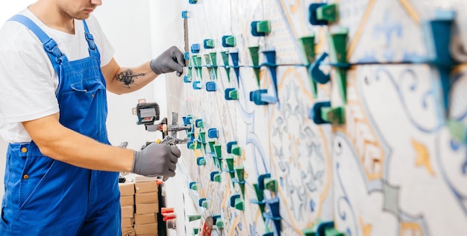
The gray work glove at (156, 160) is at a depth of 1.7 m.
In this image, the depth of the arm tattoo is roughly 2.1 m.
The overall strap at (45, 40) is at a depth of 1.7 m.
